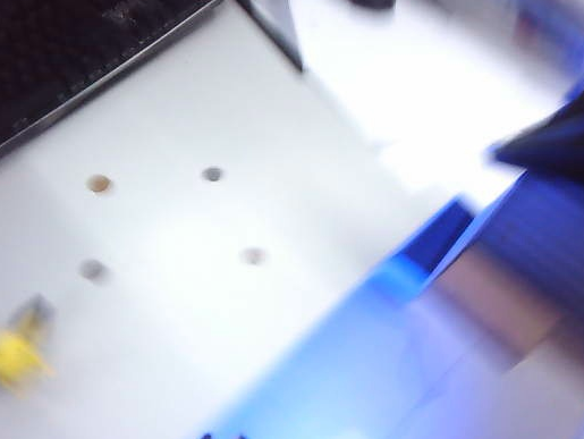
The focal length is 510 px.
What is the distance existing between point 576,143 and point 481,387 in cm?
21.2

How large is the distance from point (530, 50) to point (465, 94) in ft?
0.480

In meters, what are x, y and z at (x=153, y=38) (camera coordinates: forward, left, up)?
(0.587, 0.157, 0.205)

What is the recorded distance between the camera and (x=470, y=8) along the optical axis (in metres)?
0.750

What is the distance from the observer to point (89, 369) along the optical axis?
39.4cm

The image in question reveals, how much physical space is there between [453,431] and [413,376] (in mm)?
50

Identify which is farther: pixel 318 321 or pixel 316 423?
pixel 318 321

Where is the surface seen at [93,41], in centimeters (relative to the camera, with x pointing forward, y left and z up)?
(55.9, 21.4, 19.2)

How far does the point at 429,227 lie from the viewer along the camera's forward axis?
0.519m

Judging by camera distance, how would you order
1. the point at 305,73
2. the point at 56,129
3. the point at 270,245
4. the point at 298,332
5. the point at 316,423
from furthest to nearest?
the point at 305,73
the point at 56,129
the point at 270,245
the point at 298,332
the point at 316,423

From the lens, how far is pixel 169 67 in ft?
1.980

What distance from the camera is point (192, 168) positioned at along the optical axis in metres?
0.523

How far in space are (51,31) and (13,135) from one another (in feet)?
0.458

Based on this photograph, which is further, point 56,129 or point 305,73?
point 305,73

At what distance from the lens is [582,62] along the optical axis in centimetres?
67.2

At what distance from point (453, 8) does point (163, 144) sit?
47.1cm

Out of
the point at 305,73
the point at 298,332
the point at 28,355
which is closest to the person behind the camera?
the point at 28,355

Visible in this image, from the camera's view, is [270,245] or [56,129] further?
[56,129]

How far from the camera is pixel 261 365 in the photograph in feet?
1.359

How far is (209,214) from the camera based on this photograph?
492 millimetres

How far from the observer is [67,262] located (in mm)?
444

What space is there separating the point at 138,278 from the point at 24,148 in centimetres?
19.1

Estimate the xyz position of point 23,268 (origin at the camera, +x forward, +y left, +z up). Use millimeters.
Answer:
(435, 231, -42)
